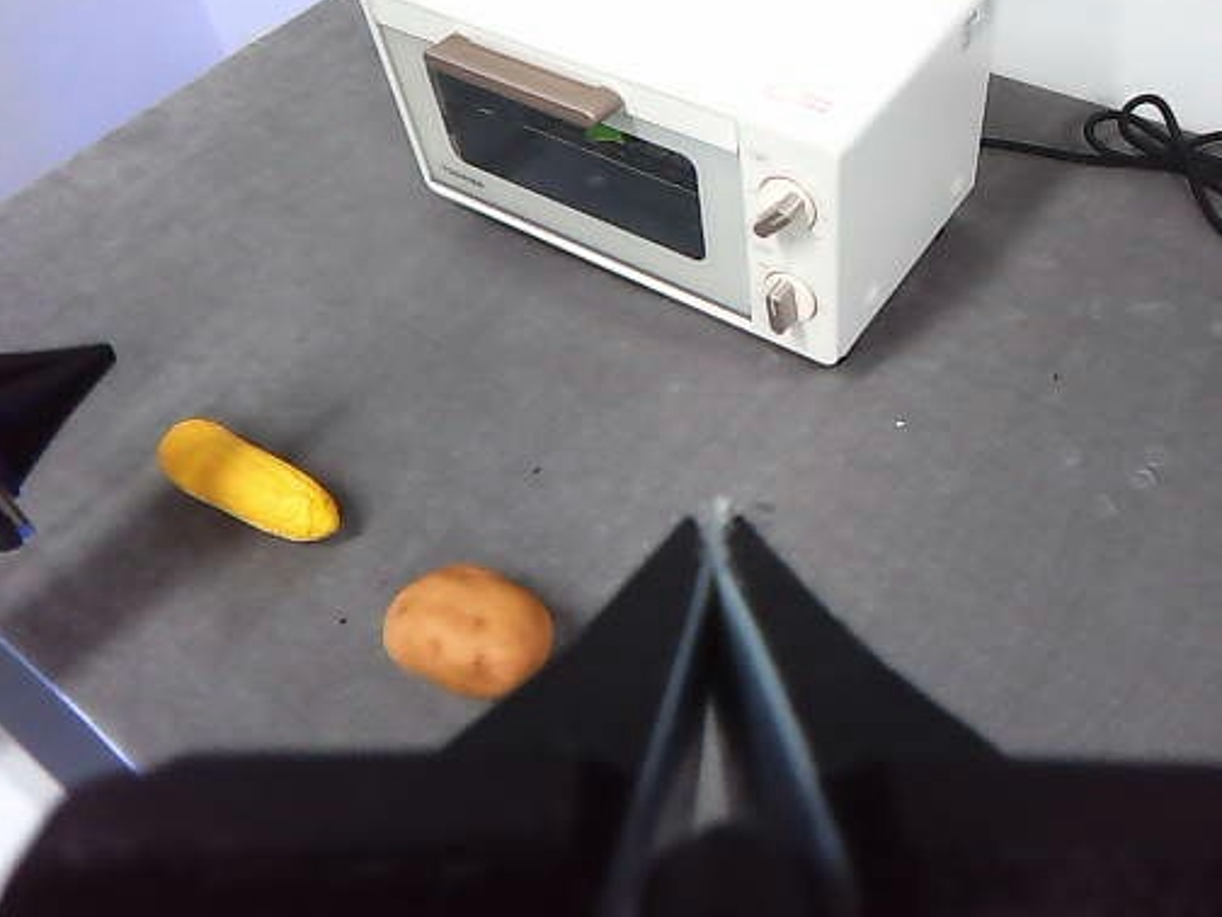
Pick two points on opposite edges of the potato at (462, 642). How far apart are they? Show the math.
Physical span ≈ 6.1 cm
Edge pixels: (442, 684), (497, 574)
Apparent span = sqrt((497 - 442)^2 + (684 - 574)^2) = 123 px
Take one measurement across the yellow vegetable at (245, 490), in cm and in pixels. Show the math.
Physical span ≈ 4.1 cm
Edge pixels: (233, 516), (266, 451)
Apparent span = sqrt((266 - 233)^2 + (516 - 451)^2) = 73 px
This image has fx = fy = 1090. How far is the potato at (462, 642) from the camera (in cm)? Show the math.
Distance from the camera = focal length * physical span / apparent span = 1090 * 6.1 / 123 = 54.1 cm
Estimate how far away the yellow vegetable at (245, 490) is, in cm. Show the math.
Distance from the camera = focal length * physical span / apparent span = 1090 * 4.1 / 73 = 61.2 cm
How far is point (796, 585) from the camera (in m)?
0.11
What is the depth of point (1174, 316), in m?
0.74
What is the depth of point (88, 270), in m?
0.82
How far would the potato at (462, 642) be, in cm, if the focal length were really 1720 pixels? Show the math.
Distance from the camera = focal length * physical span / apparent span = 1720 * 6.1 / 123 = 85.3 cm
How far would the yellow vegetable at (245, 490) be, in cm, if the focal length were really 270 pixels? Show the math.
Distance from the camera = focal length * physical span / apparent span = 270 * 4.1 / 73 = 15.2 cm
